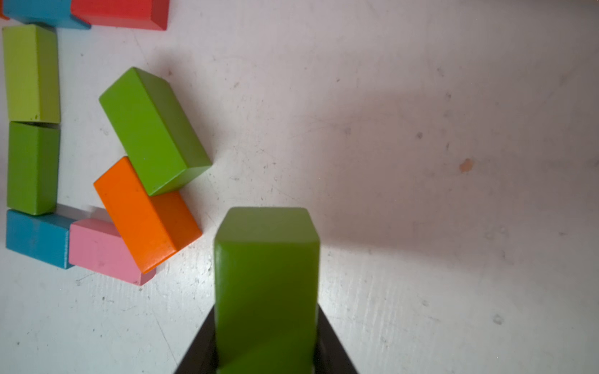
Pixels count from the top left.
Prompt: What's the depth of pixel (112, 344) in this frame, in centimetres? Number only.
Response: 17.6

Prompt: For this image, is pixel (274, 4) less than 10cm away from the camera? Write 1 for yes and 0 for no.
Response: 0

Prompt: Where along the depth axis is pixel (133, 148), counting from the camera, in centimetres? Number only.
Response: 12.3

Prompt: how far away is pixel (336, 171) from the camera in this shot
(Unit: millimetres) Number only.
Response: 142

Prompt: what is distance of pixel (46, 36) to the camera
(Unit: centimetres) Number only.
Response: 14.3

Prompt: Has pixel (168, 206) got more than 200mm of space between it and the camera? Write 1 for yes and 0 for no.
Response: 0

